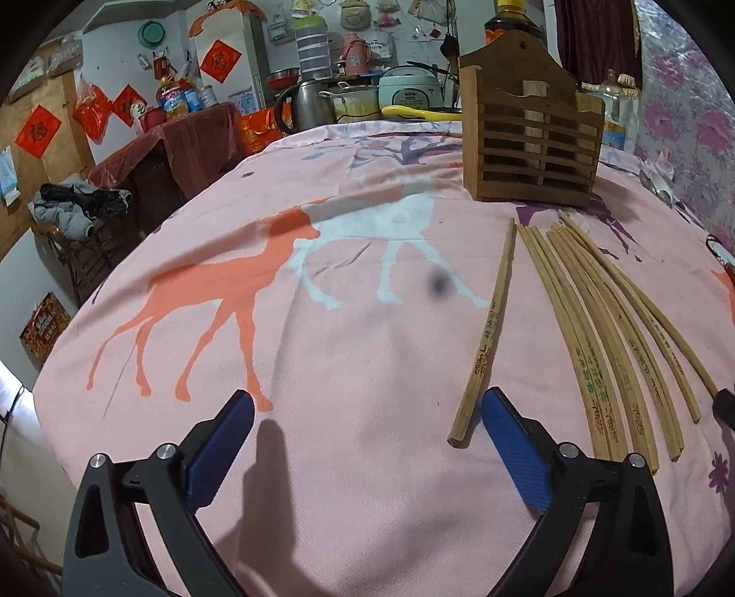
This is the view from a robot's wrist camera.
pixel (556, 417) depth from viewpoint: 10.0 cm
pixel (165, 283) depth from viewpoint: 20.1 cm
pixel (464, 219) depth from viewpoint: 21.9 cm
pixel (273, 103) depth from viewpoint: 183.9 cm
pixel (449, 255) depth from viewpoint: 18.8 cm
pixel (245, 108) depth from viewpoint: 170.8 cm
